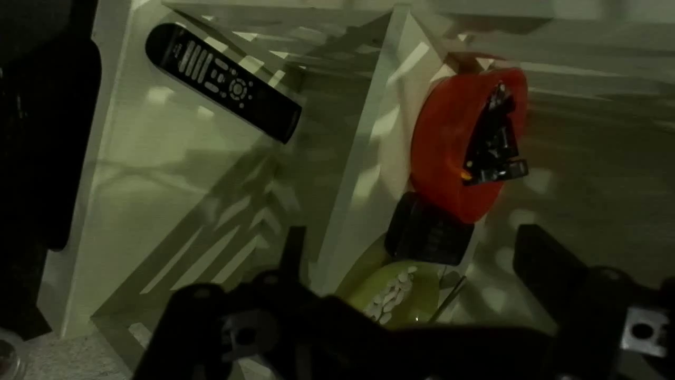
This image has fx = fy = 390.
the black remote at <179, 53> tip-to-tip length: 23.1 cm.
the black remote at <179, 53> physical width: 5.4 cm.
